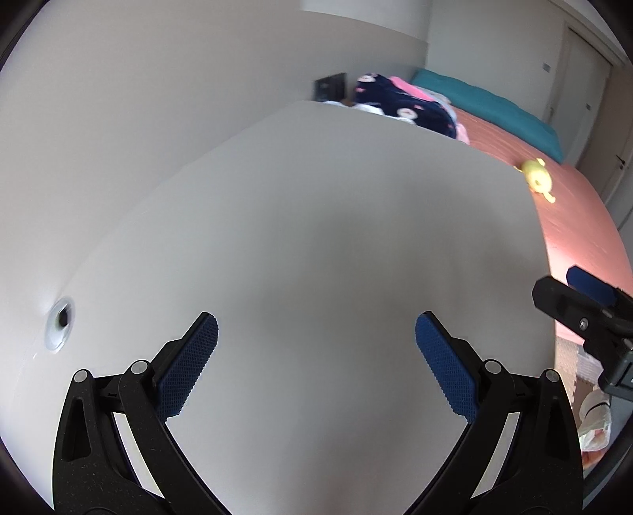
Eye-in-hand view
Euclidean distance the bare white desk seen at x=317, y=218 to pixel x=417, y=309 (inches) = 4.8
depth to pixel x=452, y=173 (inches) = 11.6
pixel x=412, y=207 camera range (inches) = 9.7
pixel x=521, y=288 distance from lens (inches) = 7.3
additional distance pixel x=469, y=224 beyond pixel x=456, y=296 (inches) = 2.1
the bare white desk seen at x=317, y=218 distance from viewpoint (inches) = 9.1
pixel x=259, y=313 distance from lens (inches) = 6.8
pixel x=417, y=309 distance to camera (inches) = 6.9
